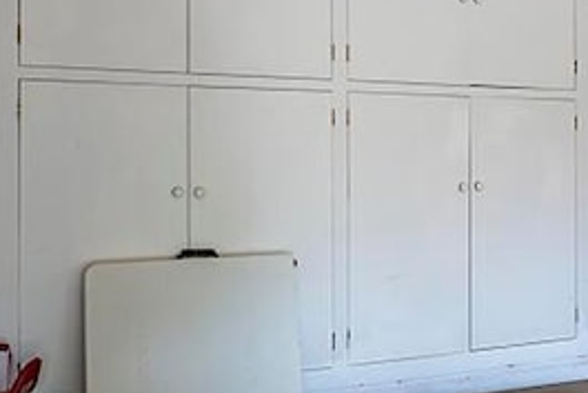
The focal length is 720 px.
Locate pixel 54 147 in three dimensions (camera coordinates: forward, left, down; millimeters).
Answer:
(2561, 815, -177)

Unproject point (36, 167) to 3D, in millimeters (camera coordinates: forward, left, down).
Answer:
(2552, 868, -108)

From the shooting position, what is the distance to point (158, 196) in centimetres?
268

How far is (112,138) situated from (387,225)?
1.12m

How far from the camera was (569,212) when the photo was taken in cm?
320

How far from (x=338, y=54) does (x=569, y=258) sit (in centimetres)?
143

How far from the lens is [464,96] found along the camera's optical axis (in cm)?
300

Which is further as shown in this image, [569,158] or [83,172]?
[569,158]

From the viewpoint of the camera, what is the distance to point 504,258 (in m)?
3.11

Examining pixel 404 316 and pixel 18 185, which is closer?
pixel 18 185

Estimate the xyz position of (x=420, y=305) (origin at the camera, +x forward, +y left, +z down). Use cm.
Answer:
(300, -53, 44)

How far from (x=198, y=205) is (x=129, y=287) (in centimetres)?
37

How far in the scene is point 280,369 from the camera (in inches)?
108

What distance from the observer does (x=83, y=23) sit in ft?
8.33

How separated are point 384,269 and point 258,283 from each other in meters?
0.54

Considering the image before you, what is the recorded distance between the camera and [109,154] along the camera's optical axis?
261 centimetres

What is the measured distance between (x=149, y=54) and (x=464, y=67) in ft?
4.27

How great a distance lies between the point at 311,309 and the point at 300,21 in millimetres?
1129

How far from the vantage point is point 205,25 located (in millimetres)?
2663

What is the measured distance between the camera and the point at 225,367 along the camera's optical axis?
8.82ft
